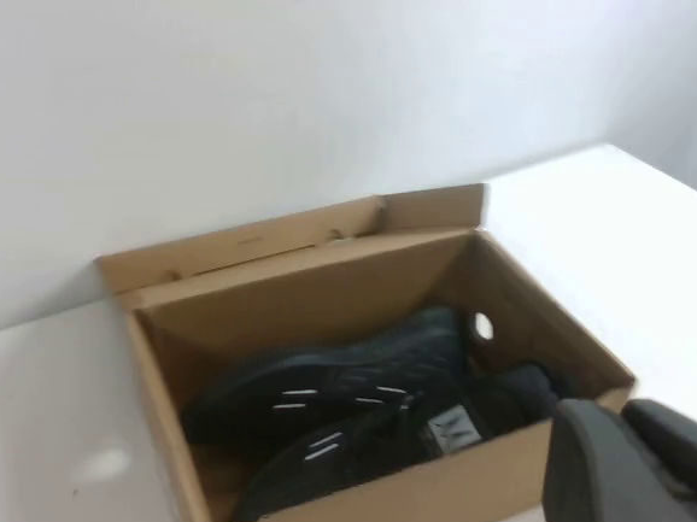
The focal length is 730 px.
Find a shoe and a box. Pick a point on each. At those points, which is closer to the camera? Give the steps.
Shoe: pixel (413, 430), depth ≈ 50.9 cm
Box: pixel (329, 274), depth ≈ 61.6 cm
Depths: 50.9 < 61.6
Closer to the camera: shoe
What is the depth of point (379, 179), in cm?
85.9
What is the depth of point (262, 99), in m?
0.706
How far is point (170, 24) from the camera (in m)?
0.615
